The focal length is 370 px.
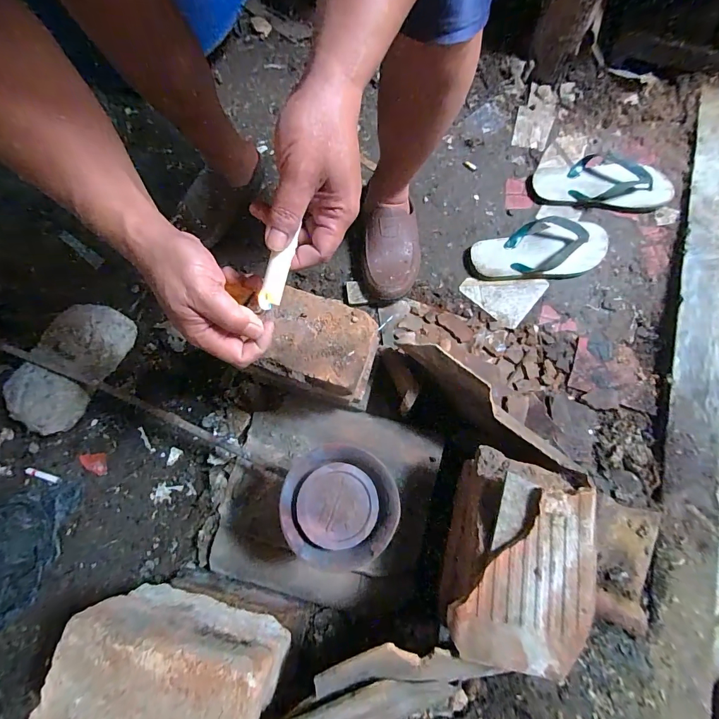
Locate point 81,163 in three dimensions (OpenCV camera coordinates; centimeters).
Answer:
(-20.4, -14.4, 27.2)

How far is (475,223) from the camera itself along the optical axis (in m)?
0.762

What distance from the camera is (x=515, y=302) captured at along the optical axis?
27.79 inches

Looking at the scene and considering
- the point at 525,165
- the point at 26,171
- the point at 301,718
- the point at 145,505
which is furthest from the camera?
the point at 525,165

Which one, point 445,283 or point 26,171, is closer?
point 26,171

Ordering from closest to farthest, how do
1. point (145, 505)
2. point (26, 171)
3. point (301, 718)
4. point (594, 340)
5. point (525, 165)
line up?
point (26, 171)
point (301, 718)
point (145, 505)
point (594, 340)
point (525, 165)

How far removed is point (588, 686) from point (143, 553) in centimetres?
64.2

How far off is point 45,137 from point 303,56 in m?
0.864

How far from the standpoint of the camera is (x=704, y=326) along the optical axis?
2.152 ft

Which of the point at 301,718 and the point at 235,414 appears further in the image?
the point at 235,414

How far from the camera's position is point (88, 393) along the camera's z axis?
24.45 inches

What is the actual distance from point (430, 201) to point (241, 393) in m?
0.543

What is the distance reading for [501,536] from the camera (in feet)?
1.262

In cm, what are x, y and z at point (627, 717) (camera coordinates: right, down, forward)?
(34.7, 46.4, 48.0)

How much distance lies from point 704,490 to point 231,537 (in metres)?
0.712

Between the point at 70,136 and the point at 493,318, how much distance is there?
632 mm

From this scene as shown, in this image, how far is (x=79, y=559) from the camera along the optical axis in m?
0.551

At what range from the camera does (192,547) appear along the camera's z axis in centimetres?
55.7

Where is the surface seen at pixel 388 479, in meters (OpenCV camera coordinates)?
(0.033, 0.139, 0.429)

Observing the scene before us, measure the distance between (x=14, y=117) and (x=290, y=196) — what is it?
0.198 m

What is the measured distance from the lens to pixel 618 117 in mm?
843

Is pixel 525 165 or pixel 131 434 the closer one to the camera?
pixel 131 434

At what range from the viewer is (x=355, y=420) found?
1.865ft
